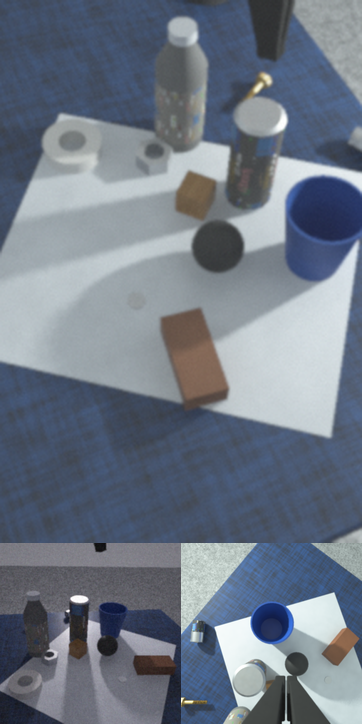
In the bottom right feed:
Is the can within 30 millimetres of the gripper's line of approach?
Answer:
no
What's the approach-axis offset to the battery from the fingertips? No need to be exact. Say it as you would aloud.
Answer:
two hundred twenty millimetres
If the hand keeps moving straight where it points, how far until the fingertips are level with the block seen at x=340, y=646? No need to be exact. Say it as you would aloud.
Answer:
two hundred fifty-one millimetres
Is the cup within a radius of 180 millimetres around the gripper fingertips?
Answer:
no
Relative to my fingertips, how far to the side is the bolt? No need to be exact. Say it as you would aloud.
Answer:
left by two hundred twenty-six millimetres
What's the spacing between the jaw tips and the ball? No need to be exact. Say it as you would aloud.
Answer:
two hundred seven millimetres
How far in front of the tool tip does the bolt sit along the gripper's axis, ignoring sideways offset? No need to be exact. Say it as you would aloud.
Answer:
two hundred two millimetres
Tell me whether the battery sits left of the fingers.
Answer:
yes
